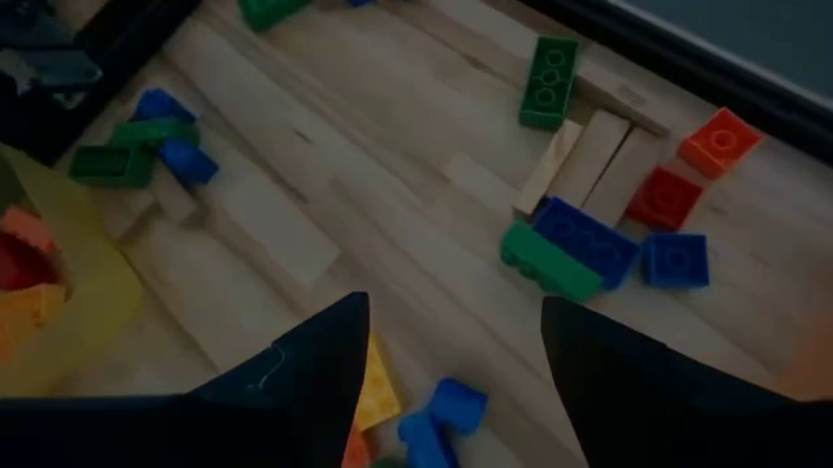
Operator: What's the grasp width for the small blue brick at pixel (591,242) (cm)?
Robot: 2.9
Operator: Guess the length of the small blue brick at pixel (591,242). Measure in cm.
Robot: 6.4
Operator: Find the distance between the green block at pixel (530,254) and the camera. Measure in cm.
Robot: 27.0
